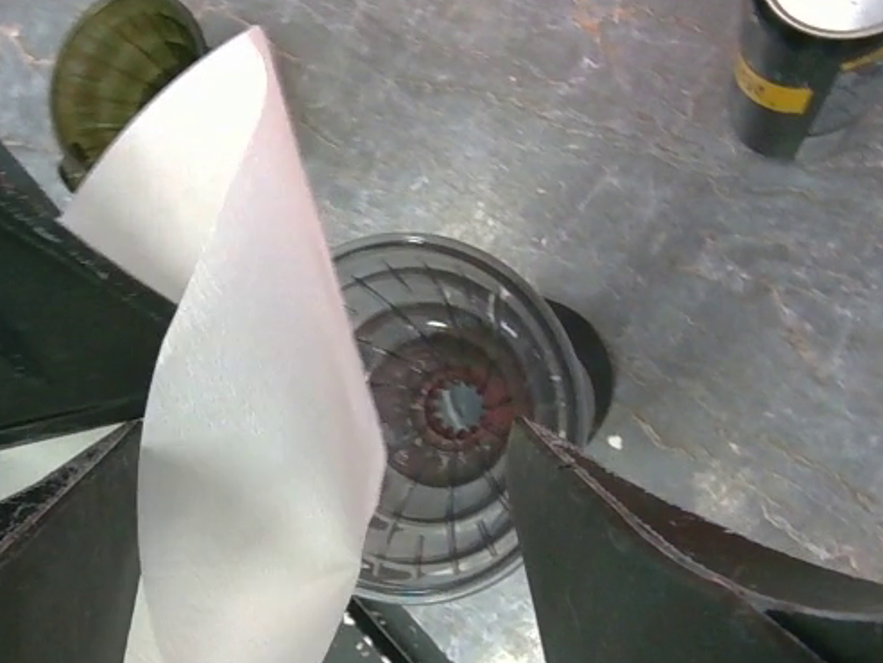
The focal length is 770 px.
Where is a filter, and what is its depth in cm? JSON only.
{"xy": [473, 364], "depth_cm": 26.7}
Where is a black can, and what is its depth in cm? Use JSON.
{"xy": [826, 42], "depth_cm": 23.5}
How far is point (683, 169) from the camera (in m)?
0.381
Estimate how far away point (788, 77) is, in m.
0.268
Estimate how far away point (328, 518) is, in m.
0.149
